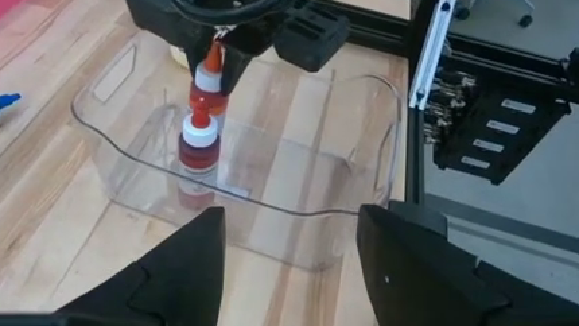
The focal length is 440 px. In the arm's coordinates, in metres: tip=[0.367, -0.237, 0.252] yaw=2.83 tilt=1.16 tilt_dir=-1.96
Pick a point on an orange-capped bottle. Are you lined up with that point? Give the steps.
Orange-capped bottle: pixel (210, 86)
Where the gripper would land if lowered vertically: below the picture
Offset right in the picture ≈ -0.028 m
Offset up in the picture ≈ 0.230 m
Picture right, in the arm's axes = (cos(yaw), sin(yaw)) = (cos(2.83), sin(2.83)) = (-0.952, 0.307)
Picture up, in the arm's axes = (-sin(yaw), cos(yaw)) = (-0.307, -0.952)
Move = offset right * picture right + offset up * picture up = -0.028 * (-0.952, 0.307) + 0.230 * (-0.307, -0.952) = (-0.044, -0.228) m
New position = tip + move = (0.367, -0.237) + (-0.044, -0.228) = (0.323, -0.465) m
Distance to move = sqrt((-0.044)^2 + (-0.228)^2) = 0.232 m
Lined up (within 0.02 m)? 0.232 >= 0.02, so no
